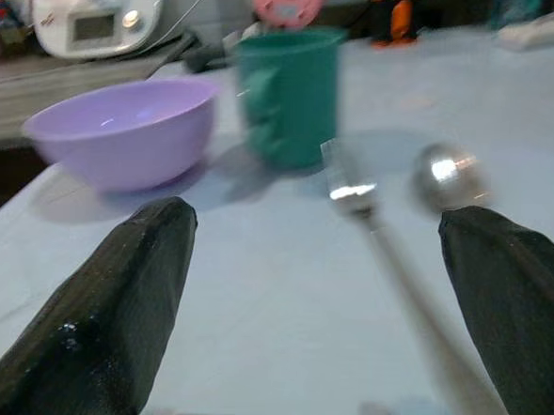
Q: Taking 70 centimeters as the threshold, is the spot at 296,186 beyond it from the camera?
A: No.
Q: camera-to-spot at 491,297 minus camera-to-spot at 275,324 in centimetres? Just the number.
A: -10.0
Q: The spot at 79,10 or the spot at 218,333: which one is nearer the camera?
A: spot at 218,333
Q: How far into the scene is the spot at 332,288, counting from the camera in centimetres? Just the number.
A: 19.2
